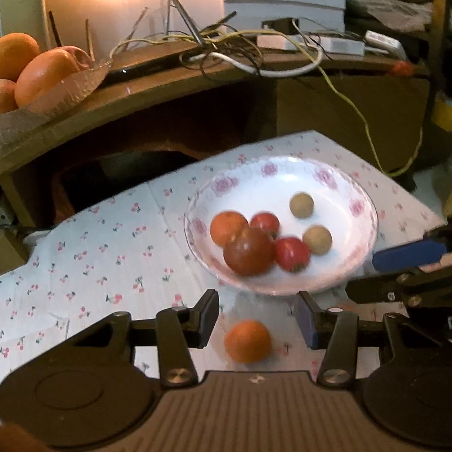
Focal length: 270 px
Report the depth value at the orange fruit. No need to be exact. 0.24 m.
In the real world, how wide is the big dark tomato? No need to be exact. 0.04 m.
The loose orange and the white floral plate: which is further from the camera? The white floral plate.
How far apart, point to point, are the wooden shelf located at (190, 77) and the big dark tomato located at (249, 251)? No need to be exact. 0.23 m.
